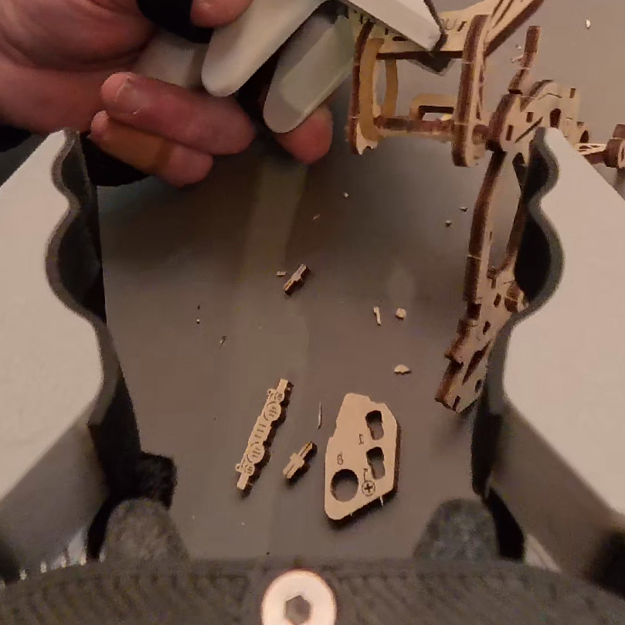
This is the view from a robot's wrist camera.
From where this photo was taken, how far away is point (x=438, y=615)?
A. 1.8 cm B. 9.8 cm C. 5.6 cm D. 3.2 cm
C
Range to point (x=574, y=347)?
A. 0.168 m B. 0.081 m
B
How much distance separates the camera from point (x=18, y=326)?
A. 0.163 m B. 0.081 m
B
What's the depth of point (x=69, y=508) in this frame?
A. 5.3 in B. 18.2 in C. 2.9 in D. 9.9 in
C
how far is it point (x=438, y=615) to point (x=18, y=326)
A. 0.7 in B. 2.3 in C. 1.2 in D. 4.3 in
B
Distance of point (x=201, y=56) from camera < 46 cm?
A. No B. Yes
B
